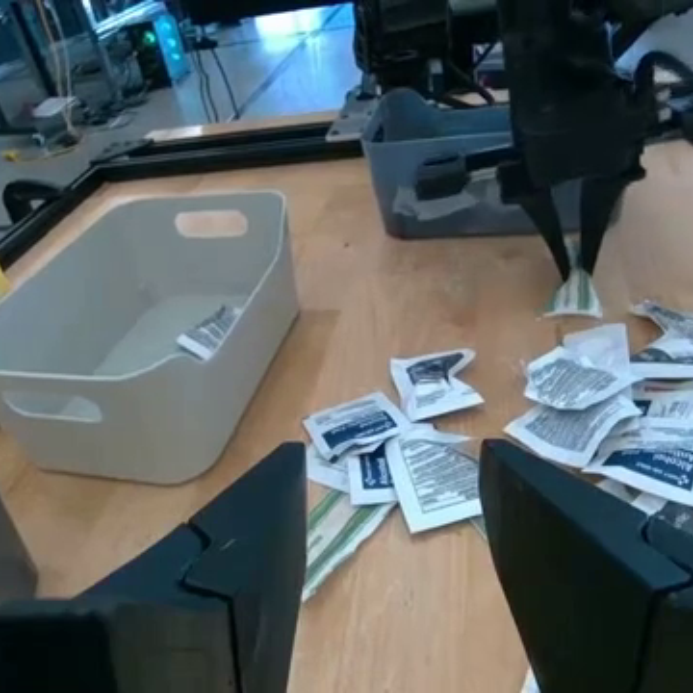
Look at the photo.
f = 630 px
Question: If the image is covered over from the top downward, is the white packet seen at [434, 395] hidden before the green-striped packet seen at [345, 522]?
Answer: Yes

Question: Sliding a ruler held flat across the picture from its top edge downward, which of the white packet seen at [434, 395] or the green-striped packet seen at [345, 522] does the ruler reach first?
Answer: The white packet

